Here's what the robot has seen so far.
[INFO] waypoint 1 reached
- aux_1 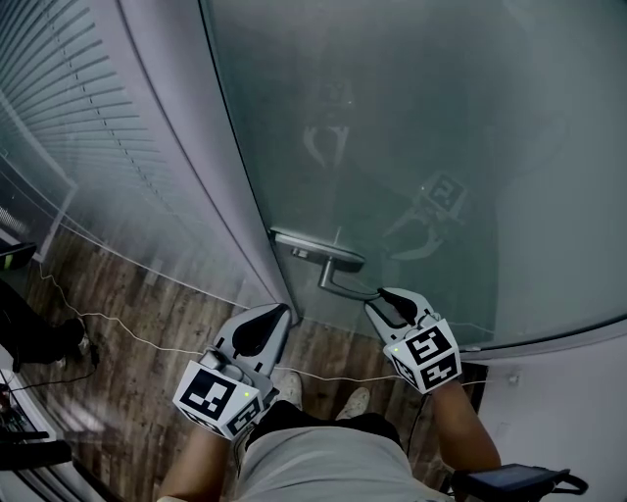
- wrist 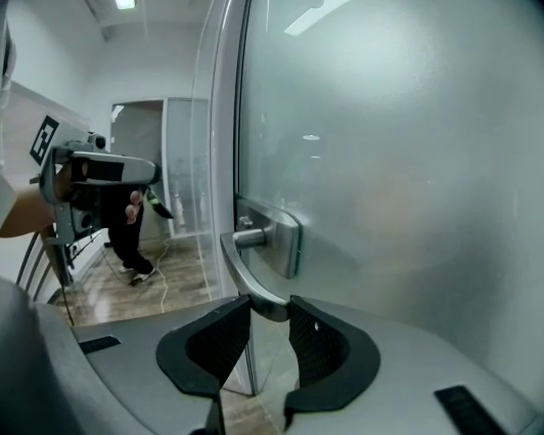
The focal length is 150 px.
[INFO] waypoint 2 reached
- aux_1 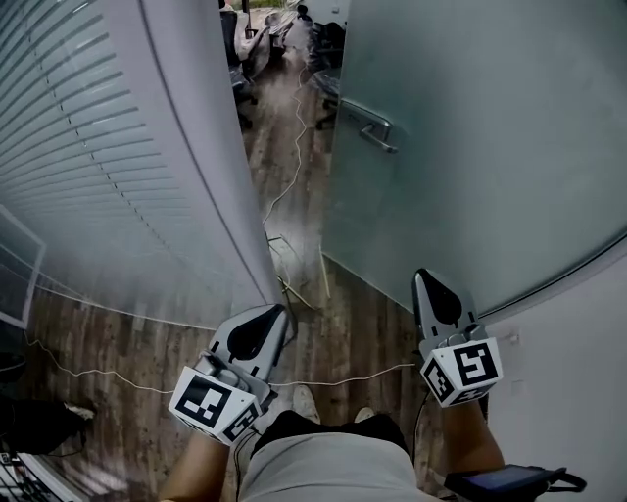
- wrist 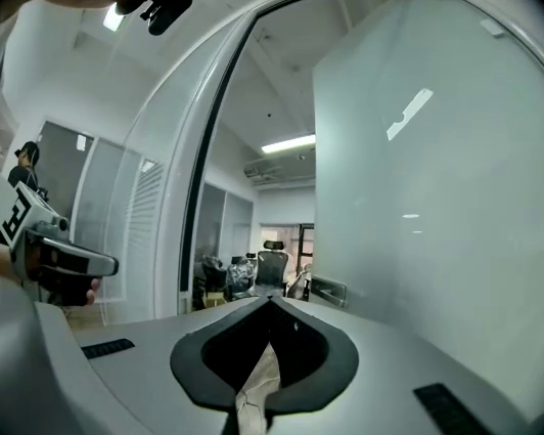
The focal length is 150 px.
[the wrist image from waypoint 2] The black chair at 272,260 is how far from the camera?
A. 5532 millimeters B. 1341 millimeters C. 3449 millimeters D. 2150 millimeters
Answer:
D
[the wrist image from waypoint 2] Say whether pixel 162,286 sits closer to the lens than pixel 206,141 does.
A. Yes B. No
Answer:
A
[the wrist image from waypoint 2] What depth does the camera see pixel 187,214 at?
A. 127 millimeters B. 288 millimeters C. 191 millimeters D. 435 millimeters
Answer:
B
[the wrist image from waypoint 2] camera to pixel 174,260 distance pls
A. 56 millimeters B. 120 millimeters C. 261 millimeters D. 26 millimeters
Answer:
C
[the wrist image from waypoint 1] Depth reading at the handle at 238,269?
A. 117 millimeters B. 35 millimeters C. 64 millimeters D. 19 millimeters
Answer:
A
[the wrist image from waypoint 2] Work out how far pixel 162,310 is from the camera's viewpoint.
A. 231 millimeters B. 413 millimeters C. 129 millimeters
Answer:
A
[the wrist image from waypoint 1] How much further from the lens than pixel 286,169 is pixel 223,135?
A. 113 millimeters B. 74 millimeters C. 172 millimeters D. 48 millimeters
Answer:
B
